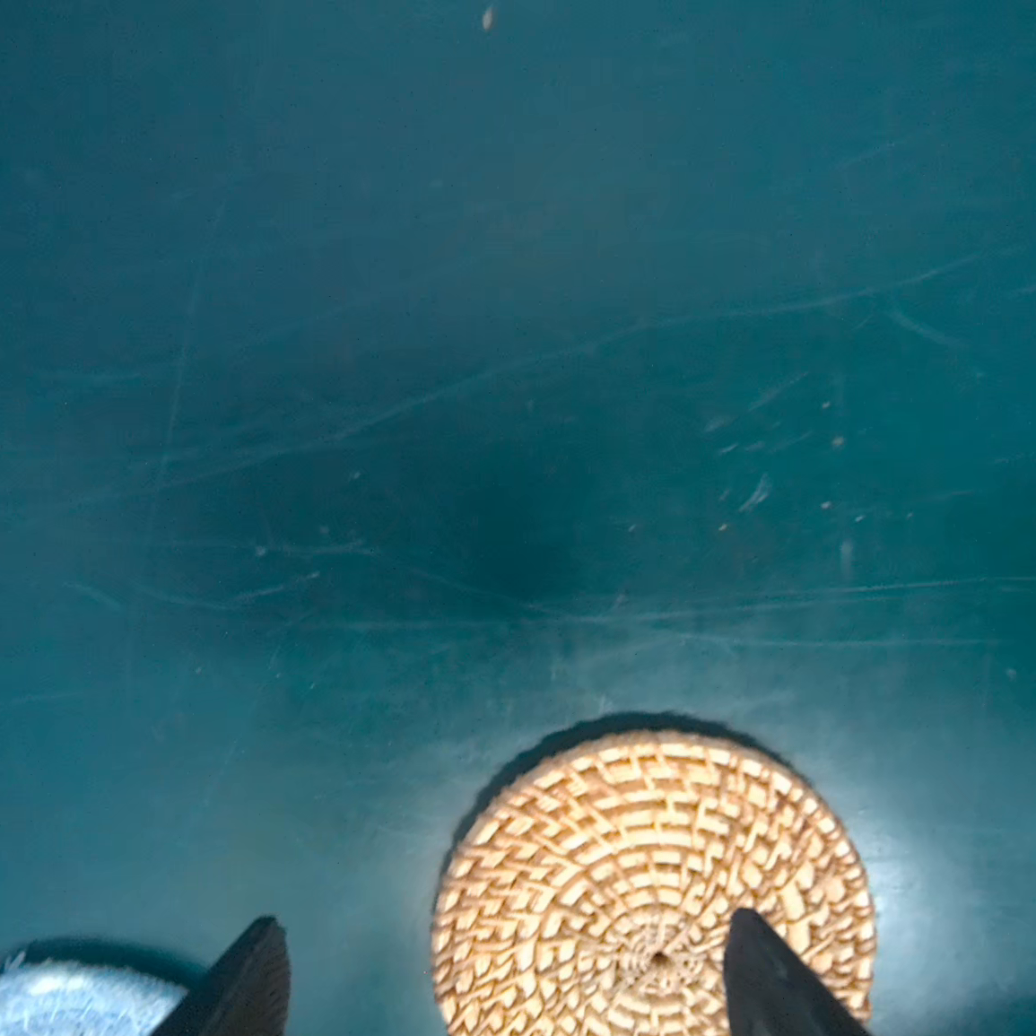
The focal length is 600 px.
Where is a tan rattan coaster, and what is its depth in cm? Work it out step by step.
Position in the image: (654, 831)
Opposite edges: (437, 903), (871, 903)
Size in the image = 871 − 437 = 434 px
Real size ≈ 10.4 cm
Depth = focal length × real size ÷ size in the image = 600 × 10.4 ÷ 434 = 14.4 cm
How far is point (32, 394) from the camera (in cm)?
13.1
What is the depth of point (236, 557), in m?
0.14
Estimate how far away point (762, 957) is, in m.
0.08
